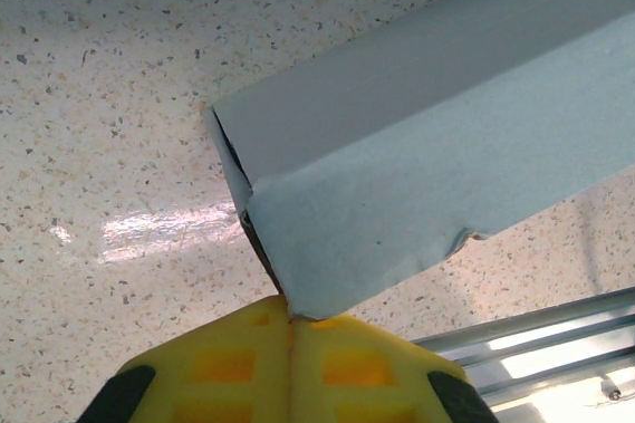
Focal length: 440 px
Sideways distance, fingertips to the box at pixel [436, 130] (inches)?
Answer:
right: 1.2in
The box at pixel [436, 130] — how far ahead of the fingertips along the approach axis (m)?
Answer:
0.015m
